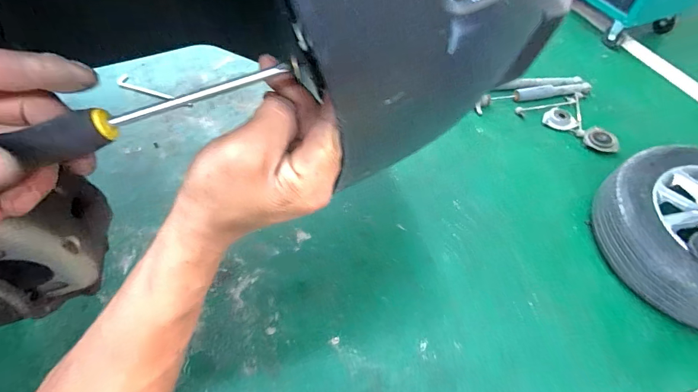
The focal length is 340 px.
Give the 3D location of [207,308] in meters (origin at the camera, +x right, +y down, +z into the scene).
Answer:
(-0.471, 0.373, 1.129)

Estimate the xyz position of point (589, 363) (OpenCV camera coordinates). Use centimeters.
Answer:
(73.2, 51.0, 103.6)

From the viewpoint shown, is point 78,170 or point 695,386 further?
point 695,386

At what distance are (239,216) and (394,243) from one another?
114.8 centimetres

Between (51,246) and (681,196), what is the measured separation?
164.1cm

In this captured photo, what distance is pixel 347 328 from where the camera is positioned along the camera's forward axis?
3.619ft

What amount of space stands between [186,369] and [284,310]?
13.00 inches

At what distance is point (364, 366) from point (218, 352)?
1.484 ft

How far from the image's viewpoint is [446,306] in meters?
1.123

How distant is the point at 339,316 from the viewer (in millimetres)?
1131

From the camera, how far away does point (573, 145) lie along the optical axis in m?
1.539

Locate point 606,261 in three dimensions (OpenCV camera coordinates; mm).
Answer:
(907, 231, 1197)

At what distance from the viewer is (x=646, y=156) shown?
1.241 m

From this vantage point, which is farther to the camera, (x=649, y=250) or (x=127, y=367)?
(x=649, y=250)

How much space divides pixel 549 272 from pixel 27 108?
138.2 cm

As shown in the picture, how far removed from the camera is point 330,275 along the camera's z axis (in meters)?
1.221

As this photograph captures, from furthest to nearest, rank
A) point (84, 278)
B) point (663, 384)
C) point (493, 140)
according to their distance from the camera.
1. point (493, 140)
2. point (663, 384)
3. point (84, 278)

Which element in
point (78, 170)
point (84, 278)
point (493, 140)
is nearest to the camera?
point (78, 170)

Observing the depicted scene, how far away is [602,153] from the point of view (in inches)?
58.93

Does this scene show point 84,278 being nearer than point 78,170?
No

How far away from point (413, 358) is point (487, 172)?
0.826 meters

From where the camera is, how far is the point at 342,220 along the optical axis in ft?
4.435

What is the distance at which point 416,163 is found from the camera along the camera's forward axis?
4.728 feet
